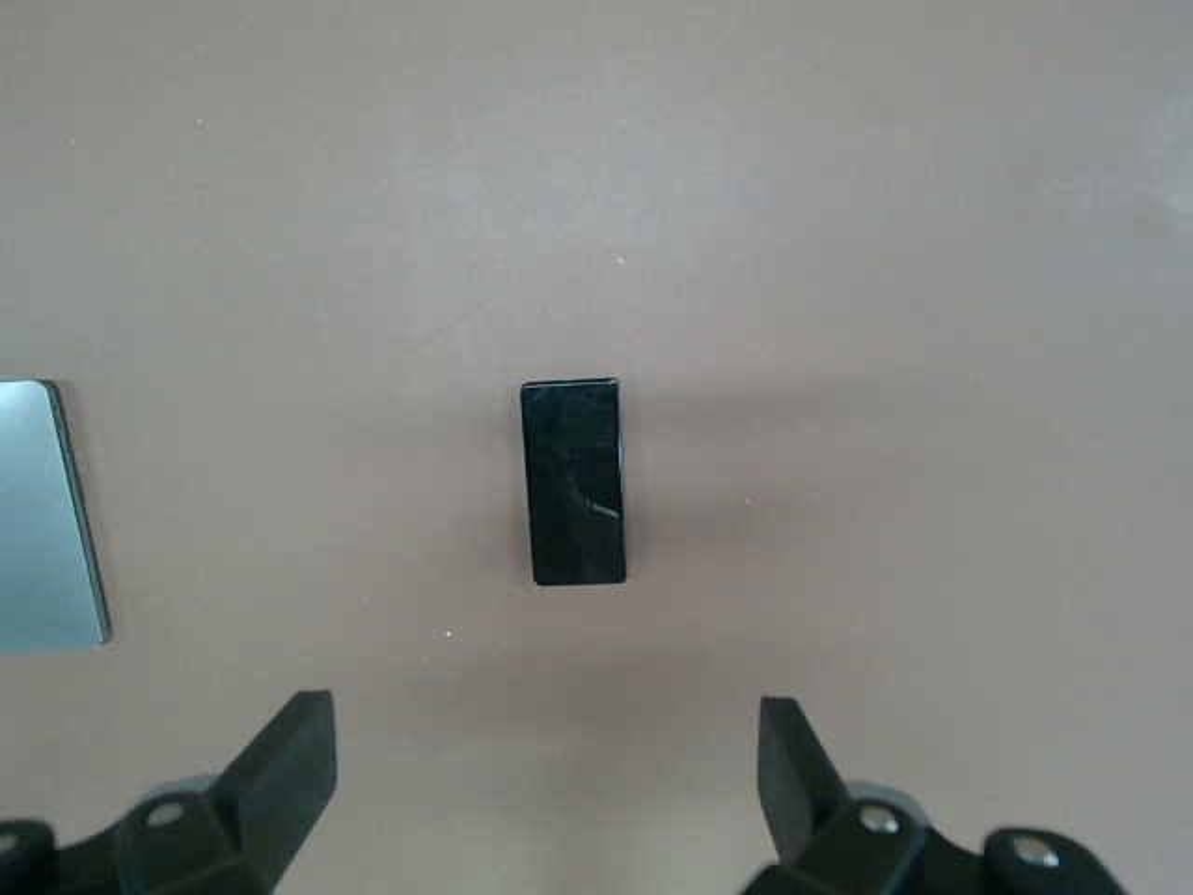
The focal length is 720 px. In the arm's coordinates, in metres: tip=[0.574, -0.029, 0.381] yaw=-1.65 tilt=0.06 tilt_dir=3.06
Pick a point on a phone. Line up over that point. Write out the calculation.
Phone: at (569, 418)
Going straight down, the gripper lands at: (581, 440)
Offset right in the image ≈ -0.008 m
Offset up in the image ≈ 0.016 m
Image right, in the arm's axes = (cos(yaw), sin(yaw)) = (cos(-1.65), sin(-1.65)) = (-0.079, -0.997)
Image up, in the arm's axes = (-sin(yaw), cos(yaw)) = (0.997, -0.079)
Move = offset right × image right + offset up × image up = -0.008 × (-0.079, -0.997) + 0.016 × (0.997, -0.079) = (0.017, 0.007) m
New position = tip + move = (0.574, -0.029) + (0.017, 0.007) = (0.591, -0.022) m
Distance to move = √(0.017² + 0.007²) = 0.018 m
Lined up to begin with (within 0.02 m)? 0.018 < 0.02, so yes
